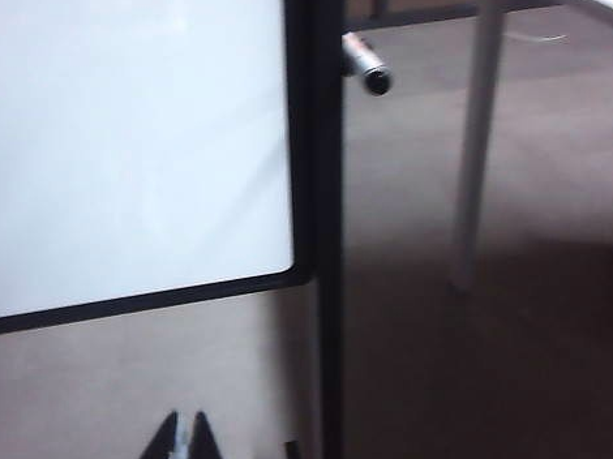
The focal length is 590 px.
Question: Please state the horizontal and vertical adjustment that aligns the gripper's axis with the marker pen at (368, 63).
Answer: 8.1 cm to the right, 4.4 cm down.

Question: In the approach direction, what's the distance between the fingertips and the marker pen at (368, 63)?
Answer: Approximately 29.6 cm.

